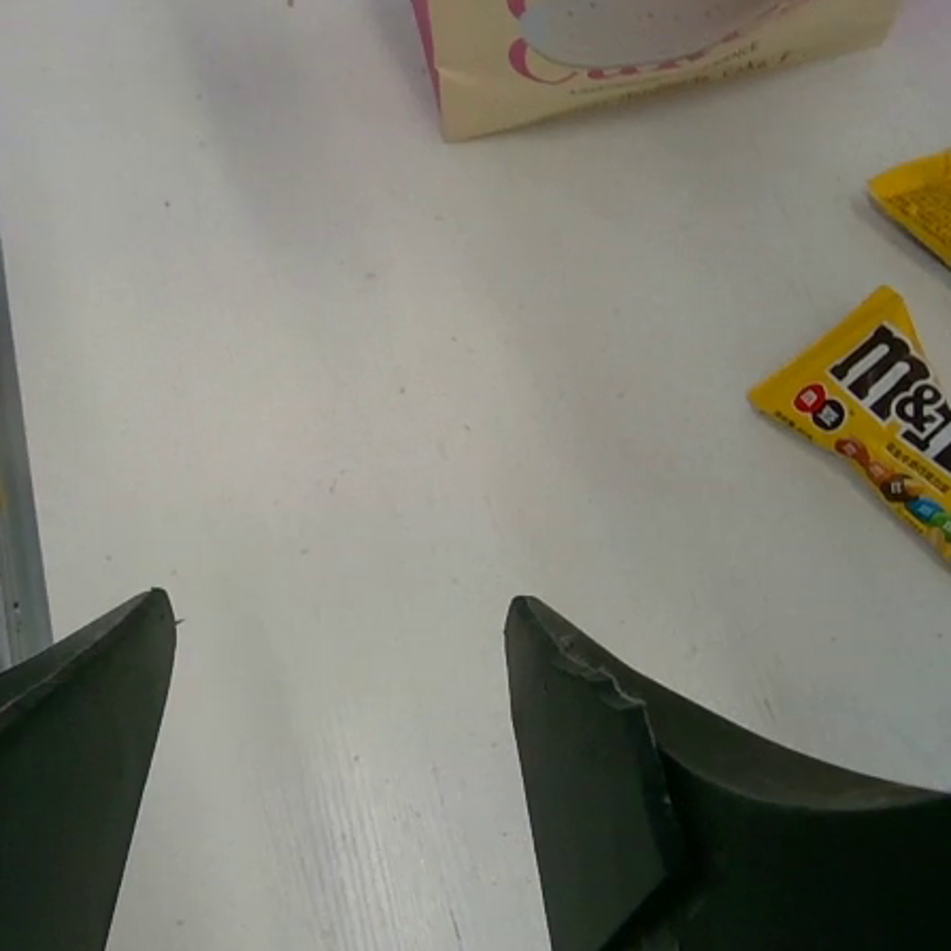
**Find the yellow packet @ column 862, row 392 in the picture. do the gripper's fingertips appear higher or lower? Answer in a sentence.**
In the picture, the gripper's fingertips appear lower than the yellow packet @ column 862, row 392.

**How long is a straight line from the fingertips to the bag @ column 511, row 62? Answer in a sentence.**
The separation between the fingertips and the bag @ column 511, row 62 measures 320 mm.

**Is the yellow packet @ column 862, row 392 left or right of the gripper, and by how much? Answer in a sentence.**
The left-right offset of the yellow packet @ column 862, row 392 with respect to the end effector is 191 mm to the right.

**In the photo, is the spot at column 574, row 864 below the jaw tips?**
Yes.

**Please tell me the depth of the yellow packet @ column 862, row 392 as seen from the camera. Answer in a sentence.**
From the viewpoint of this photo, the yellow packet @ column 862, row 392 is 314 mm away.

